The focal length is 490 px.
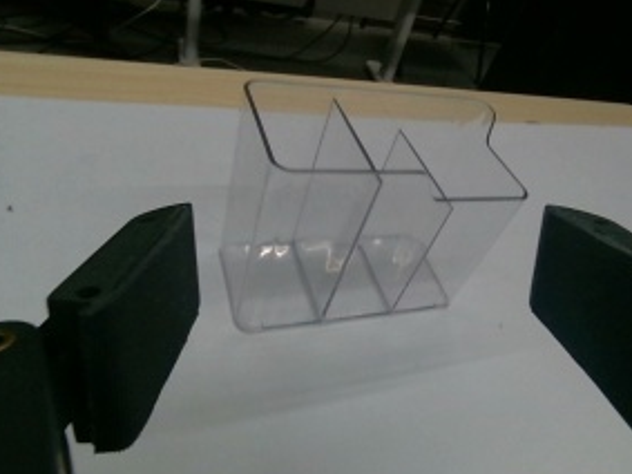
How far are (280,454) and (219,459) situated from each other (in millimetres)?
24

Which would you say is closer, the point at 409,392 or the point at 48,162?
the point at 409,392

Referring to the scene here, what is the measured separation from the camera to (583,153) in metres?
0.460

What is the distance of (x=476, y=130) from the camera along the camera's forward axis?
0.846 ft

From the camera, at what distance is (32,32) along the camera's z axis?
59.60 inches

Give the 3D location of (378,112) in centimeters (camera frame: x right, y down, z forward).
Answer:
(3.1, -6.2, 23.9)

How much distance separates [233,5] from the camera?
1.909m

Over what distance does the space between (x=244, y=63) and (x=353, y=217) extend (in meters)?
1.638

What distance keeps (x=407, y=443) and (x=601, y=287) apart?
157mm

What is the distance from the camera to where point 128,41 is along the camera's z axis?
5.273 ft

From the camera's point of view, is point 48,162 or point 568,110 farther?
point 568,110

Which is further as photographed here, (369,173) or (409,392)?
(409,392)

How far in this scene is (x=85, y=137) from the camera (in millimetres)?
311

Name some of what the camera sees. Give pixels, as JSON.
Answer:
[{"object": "clear plastic organizer", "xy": [369, 215]}]

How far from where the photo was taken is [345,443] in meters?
0.212

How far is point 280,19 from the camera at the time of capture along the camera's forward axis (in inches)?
79.81

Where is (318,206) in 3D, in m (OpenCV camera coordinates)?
(0.001, -0.012, 0.190)

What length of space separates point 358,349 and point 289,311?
0.134 feet
